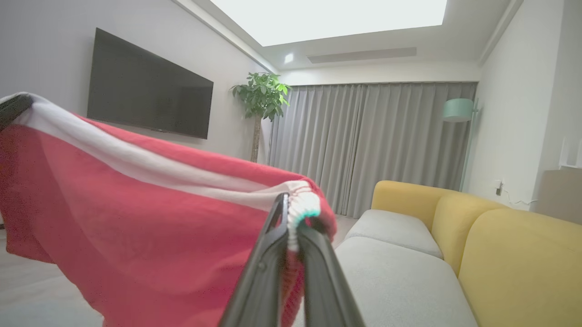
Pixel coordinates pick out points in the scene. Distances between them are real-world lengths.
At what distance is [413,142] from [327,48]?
1.776m

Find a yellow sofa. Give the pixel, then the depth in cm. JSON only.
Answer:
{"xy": [513, 254], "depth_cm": 64.1}

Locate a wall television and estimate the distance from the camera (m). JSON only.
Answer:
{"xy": [146, 86], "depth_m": 2.098}

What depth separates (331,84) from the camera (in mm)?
3576

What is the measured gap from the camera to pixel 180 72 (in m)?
2.369

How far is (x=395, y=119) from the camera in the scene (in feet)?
10.358

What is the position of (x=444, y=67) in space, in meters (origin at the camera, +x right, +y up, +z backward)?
(1.985, 1.489, -2.842)

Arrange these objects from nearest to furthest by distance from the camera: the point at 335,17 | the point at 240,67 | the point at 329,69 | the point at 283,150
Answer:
the point at 335,17
the point at 240,67
the point at 329,69
the point at 283,150

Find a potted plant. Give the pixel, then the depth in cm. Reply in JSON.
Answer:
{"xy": [262, 95], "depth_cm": 314.2}

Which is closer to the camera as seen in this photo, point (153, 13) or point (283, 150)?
point (153, 13)

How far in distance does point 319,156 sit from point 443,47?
2.108m

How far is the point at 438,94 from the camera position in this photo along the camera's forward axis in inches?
115.33

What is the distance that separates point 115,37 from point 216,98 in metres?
1.201

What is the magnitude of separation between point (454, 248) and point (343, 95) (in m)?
2.874

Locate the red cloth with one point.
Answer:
[137,227]

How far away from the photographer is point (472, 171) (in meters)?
2.385

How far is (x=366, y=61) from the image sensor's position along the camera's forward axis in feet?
10.683

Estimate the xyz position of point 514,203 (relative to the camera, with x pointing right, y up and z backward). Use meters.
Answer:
(1.378, -0.132, -1.337)

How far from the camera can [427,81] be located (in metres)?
2.947

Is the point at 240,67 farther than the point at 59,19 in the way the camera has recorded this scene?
Yes

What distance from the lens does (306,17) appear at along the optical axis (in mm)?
2577
